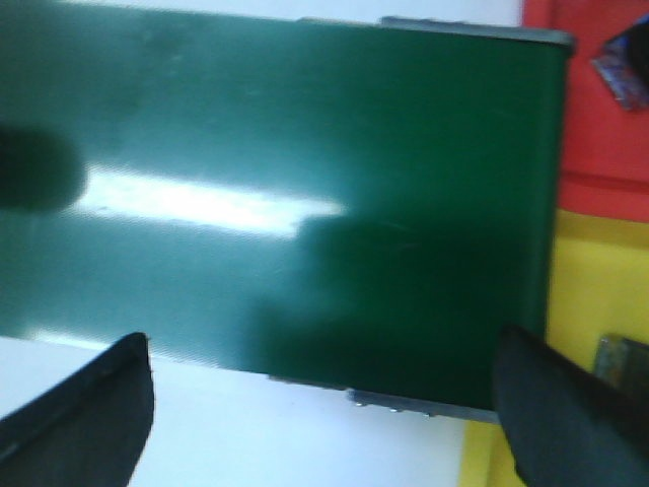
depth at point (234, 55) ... 8.1 in.
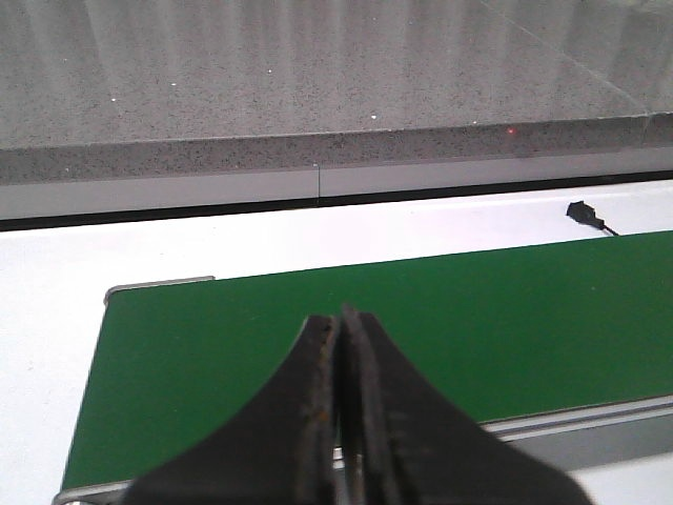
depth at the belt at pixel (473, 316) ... 14.5 in.
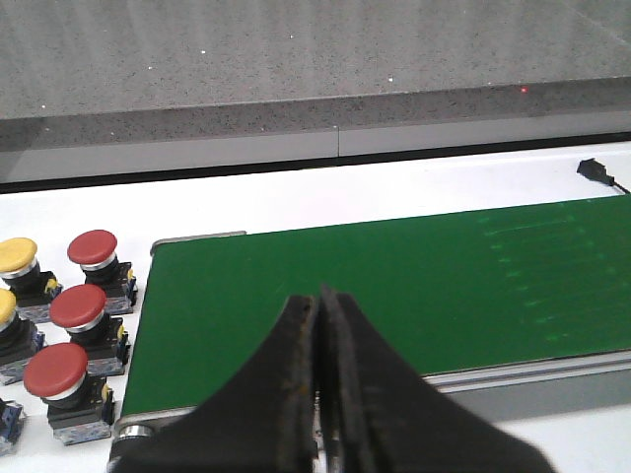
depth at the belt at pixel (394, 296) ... 13.9 in.
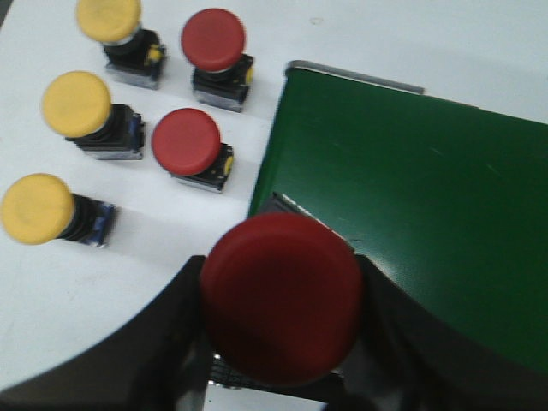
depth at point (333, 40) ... 12.7 in.
